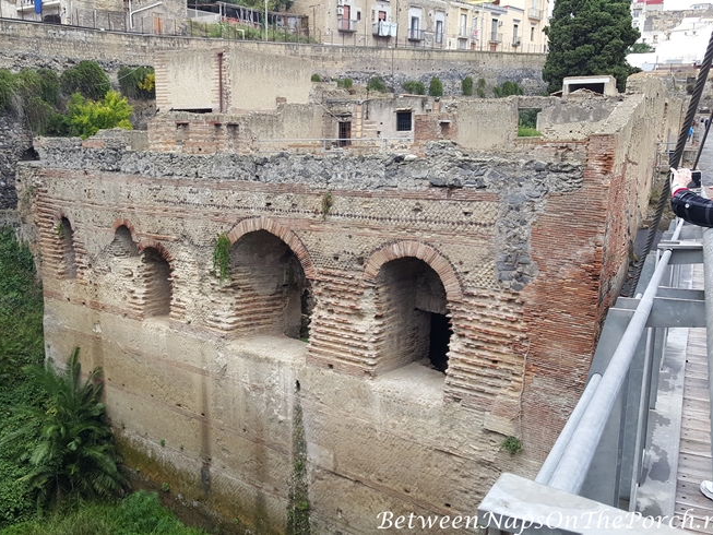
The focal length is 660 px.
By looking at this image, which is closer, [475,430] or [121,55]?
[475,430]

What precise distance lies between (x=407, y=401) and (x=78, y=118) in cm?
1728

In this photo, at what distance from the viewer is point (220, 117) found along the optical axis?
43.4 ft

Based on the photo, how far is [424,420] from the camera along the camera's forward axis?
7290mm

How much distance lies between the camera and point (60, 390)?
10.6m

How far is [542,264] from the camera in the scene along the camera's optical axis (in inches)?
257

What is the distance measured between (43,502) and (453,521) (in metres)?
6.33

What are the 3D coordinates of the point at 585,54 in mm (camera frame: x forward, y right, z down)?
(27336, 9465, -8811)

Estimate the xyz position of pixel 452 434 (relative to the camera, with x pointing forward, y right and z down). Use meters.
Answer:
(7.11, 1.03, 1.79)

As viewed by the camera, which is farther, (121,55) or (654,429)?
(121,55)

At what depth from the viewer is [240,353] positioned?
348 inches

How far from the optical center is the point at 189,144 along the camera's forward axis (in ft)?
42.8

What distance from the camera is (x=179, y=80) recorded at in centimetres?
1506

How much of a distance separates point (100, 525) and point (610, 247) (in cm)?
761

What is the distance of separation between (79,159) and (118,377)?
142 inches

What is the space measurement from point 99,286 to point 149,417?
2.32m

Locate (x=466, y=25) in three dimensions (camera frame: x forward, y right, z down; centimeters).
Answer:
(4244, 706, -1549)

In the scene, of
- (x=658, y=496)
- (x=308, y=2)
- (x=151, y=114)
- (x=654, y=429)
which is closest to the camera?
(x=658, y=496)

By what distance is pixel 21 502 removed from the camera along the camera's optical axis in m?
9.71

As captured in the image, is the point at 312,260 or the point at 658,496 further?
the point at 312,260

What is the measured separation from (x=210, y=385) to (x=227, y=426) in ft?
2.03

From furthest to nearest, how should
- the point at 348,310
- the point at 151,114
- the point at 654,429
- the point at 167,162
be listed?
the point at 151,114 > the point at 167,162 > the point at 348,310 > the point at 654,429

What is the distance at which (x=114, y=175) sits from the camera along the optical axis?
10.3 m
